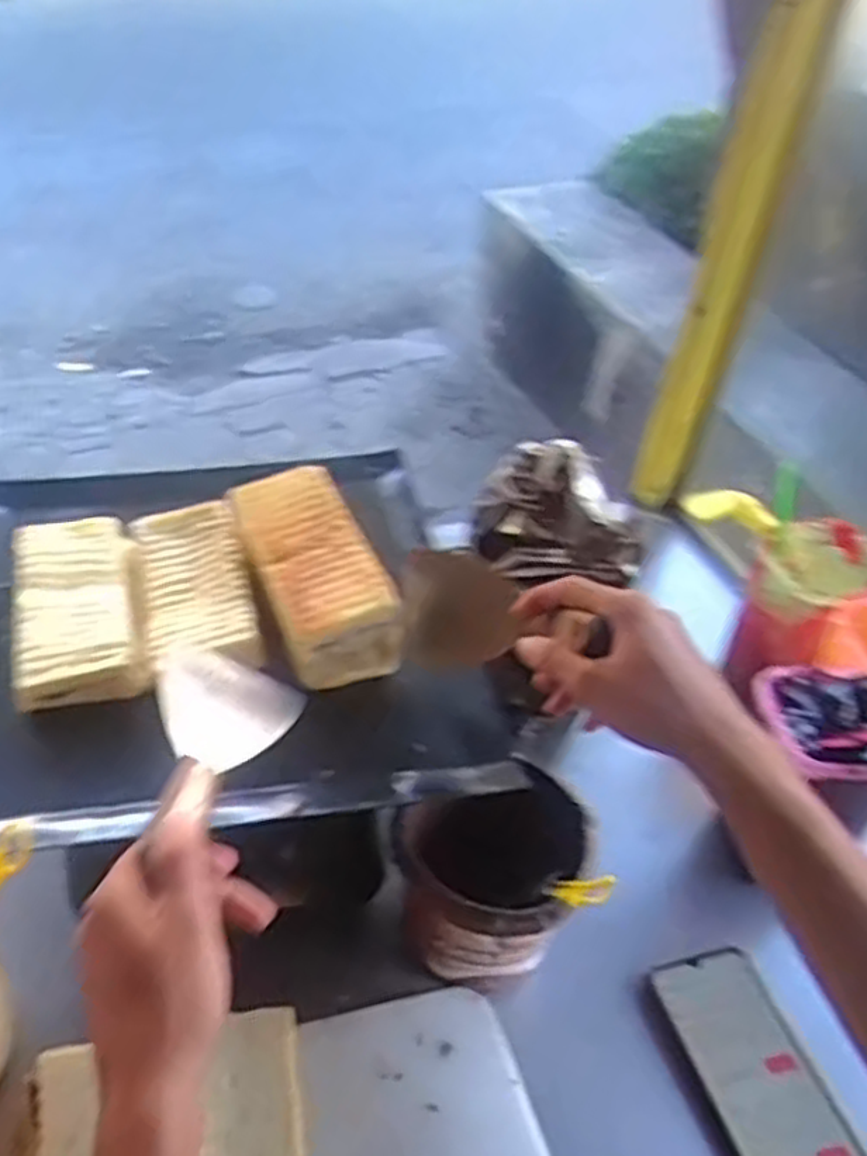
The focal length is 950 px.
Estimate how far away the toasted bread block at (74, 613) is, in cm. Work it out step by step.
Endpoints: (81, 518), (81, 704)
Physical size ≈ 14.3 cm
Apparent size = 704 - 518 = 186 px
Depth = focal length · physical size / apparent size = 950 · 14.3 / 186 = 73.0 cm
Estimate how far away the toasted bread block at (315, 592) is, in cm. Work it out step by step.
Endpoints: (279, 473), (366, 680)
Physical size ≈ 17.1 cm
Apparent size = √((366 - 279)² + (680 - 473)²) = 225 px
Depth = focal length · physical size / apparent size = 950 · 17.1 / 225 = 72.2 cm
